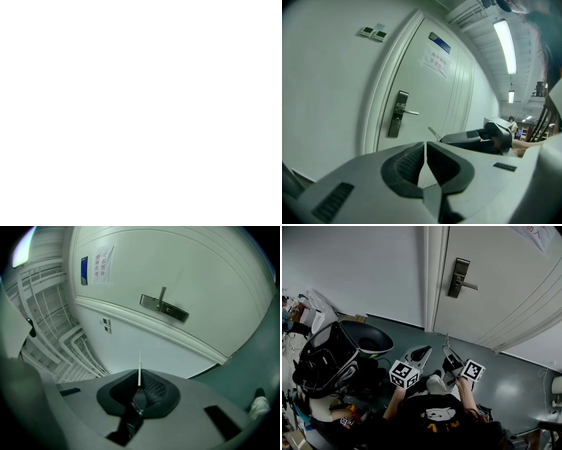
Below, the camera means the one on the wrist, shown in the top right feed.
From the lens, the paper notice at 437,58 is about 59.6 centimetres away.
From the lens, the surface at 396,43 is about 39.6 centimetres away.
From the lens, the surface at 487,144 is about 11.6 centimetres away.
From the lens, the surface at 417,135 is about 61.9 centimetres away.
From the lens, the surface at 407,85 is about 51.9 centimetres away.
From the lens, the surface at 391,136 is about 51.3 centimetres away.
